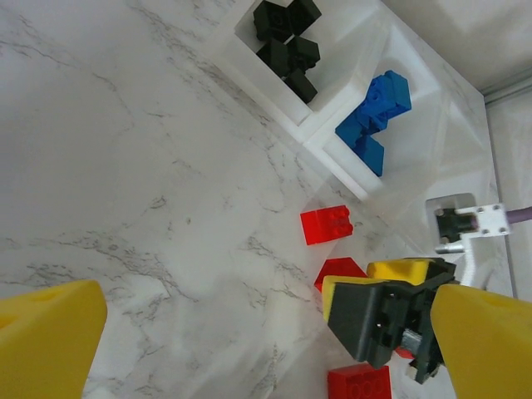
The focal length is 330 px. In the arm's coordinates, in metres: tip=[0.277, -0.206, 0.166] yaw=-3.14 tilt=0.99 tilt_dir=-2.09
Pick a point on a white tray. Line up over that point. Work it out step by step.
White tray: at (249, 79)
Spot straight below the gripper: (127, 295)
Error right in the picture ~ 0.066 m
Error up in the picture ~ 0.177 m
Picture right, in the arm's axes = (cos(yaw), sin(yaw)) = (cos(-3.14), sin(-3.14)) = (-1.000, -0.002)
Picture up, in the arm's axes = (-sin(yaw), cos(yaw)) = (0.002, -1.000)
Move = error right * picture right + error up * picture up = 0.066 * (-1.000, -0.002) + 0.177 * (0.002, -1.000) = (-0.066, -0.177) m
New position = tip + move = (0.277, -0.206) + (-0.066, -0.177) = (0.211, -0.383) m
Distance to move = sqrt((-0.066)**2 + (-0.177)**2) = 0.189 m
Already lined up (within 0.02 m)? 0.189 >= 0.02, so no
